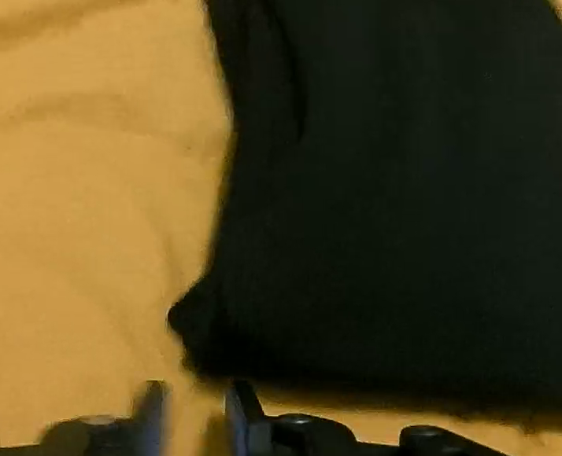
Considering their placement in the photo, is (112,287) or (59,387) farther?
(112,287)

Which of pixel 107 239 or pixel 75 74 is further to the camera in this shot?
pixel 75 74

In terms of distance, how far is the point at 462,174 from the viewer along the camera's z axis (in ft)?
0.904

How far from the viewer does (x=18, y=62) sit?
0.249m

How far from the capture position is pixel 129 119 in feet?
0.824

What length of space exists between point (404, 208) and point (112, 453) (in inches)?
7.26

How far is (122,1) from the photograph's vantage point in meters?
0.293

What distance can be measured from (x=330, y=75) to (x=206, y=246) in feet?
0.378

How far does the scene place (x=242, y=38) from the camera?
0.293 m

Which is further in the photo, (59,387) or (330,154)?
(330,154)

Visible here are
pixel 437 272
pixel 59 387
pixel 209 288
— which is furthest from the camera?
pixel 437 272

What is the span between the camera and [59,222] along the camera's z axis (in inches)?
8.50

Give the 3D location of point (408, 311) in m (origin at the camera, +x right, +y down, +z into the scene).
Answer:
(0.050, 0.032, 0.224)

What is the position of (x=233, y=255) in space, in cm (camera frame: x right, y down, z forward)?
(-1.7, 1.0, 20.9)

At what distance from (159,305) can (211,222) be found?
0.044 meters

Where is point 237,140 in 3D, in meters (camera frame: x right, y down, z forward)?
(-0.018, -0.037, 0.246)

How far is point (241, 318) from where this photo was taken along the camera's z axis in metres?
0.196

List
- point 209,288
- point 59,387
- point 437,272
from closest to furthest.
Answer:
point 59,387 < point 209,288 < point 437,272

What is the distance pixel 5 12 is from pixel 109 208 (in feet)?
0.442

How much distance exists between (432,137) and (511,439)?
147 mm

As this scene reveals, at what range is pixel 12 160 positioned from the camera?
0.222 metres

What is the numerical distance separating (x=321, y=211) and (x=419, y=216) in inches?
1.89

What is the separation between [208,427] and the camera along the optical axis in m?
0.186
